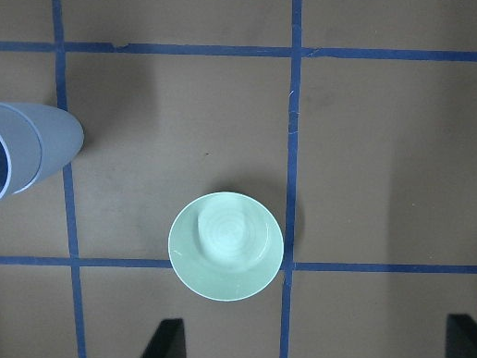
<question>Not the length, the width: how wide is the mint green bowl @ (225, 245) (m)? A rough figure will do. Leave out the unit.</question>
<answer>0.12</answer>
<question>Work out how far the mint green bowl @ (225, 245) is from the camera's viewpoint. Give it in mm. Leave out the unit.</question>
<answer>485</answer>
